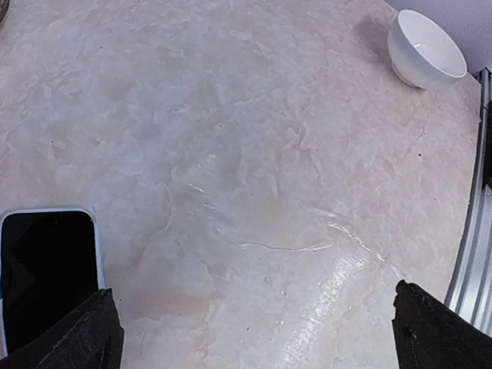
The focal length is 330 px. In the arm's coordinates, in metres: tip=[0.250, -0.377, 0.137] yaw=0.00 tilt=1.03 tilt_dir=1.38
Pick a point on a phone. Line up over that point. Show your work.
Phone: at (50, 269)
Where the gripper would land: (199, 318)
Offset right in the picture ≈ -0.101 m
Offset up in the picture ≈ 0.019 m
Picture right, in the arm's axes = (cos(yaw), sin(yaw)) = (cos(0.00), sin(0.00)) = (1.000, 0.000)
Picture up, in the arm's axes = (-sin(yaw), cos(yaw)) = (0.000, 1.000)
Move = offset right * picture right + offset up * picture up = -0.101 * (1.000, 0.000) + 0.019 * (0.000, 1.000) = (-0.101, 0.019) m
Target = tip + move = (0.250, -0.377) + (-0.101, 0.019) = (0.149, -0.358) m
Length of the move = sqrt((-0.101)^2 + 0.019^2) = 0.103 m
Already lined up (within 0.02 m)? 0.103 >= 0.02, so no
